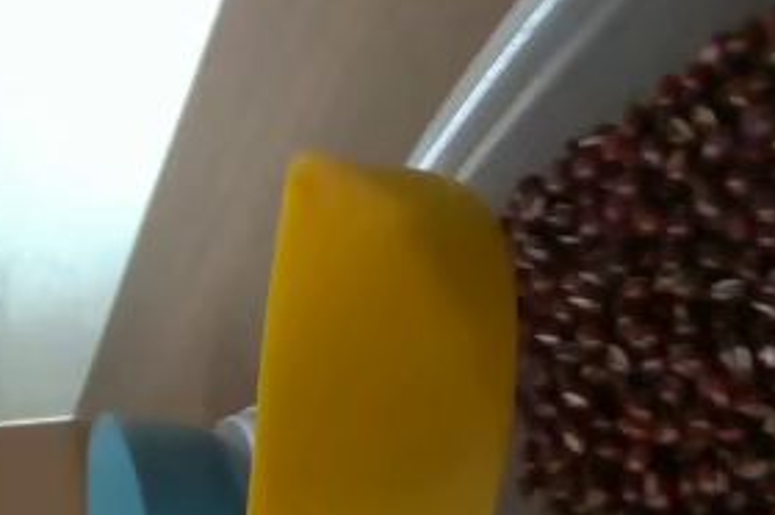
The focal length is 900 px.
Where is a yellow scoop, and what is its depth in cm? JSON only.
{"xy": [388, 336], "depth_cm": 9.9}
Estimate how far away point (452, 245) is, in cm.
10.4
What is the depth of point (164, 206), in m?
0.735
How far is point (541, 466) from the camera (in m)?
0.211
